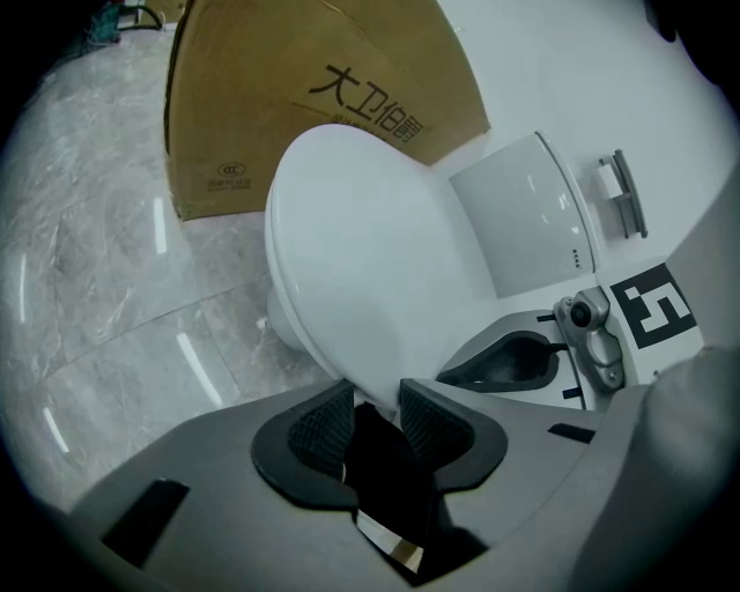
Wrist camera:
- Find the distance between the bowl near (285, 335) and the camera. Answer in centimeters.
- 39.9 cm, roughly.
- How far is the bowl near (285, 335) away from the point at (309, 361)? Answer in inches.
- Best guess: 4.3 in.
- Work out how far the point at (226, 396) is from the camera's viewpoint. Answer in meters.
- It's about 0.292 m away.
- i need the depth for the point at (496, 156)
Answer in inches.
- The point at (496, 156) sits about 11.7 in away.
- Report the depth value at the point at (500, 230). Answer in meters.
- Approximately 0.348 m.
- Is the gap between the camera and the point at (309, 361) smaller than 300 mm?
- no
